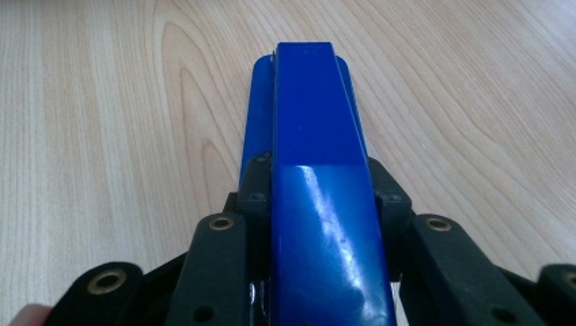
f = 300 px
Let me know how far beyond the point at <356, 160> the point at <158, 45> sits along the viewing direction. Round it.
about 9 centimeters
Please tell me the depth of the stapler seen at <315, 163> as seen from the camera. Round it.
about 8 centimeters
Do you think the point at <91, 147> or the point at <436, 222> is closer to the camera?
the point at <436, 222>
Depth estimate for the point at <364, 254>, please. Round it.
about 7 centimeters
